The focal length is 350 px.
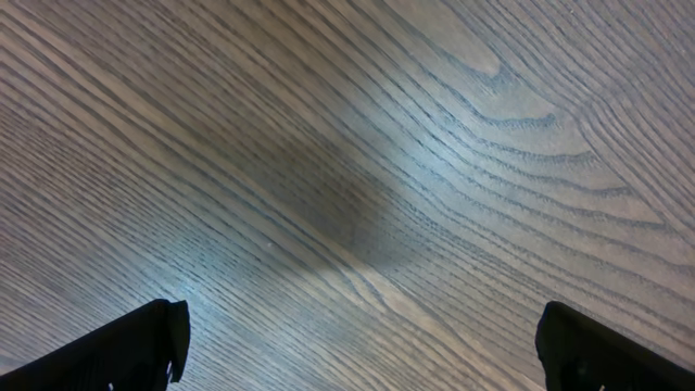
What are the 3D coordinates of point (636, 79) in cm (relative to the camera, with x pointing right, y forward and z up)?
(14.8, 17.9, 6.0)

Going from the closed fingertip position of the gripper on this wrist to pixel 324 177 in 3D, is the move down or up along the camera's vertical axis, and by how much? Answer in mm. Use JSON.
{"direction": "up", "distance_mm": 43}

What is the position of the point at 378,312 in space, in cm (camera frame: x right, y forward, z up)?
(1.7, 20.0, -6.6)

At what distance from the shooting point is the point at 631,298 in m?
0.208

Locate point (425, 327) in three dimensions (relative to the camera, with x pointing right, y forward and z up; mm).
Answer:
(44, 204, -76)

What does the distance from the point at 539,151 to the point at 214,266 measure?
0.599 ft

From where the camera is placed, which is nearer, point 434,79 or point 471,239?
point 434,79

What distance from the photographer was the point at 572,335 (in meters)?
0.076

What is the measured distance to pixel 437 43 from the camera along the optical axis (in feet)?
0.557

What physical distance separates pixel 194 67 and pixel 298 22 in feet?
0.174

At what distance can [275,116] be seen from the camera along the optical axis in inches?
6.80

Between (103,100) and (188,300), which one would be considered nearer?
(103,100)

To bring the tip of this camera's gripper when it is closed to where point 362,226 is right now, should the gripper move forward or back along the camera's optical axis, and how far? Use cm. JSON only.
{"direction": "forward", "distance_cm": 9.3}

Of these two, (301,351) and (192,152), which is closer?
(192,152)

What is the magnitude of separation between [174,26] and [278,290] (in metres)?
0.140

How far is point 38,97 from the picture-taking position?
0.538ft

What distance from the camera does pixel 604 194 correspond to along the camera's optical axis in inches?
7.57

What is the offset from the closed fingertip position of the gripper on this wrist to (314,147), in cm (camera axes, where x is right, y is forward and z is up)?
(-1.6, 8.2, 5.8)

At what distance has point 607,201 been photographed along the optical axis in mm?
193

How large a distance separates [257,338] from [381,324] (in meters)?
0.071

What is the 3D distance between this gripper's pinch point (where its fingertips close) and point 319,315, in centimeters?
10.9

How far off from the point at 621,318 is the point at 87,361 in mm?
263

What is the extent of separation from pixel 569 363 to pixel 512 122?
133 mm

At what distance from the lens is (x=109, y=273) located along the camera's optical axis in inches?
7.31

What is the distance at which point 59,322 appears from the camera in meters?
0.191
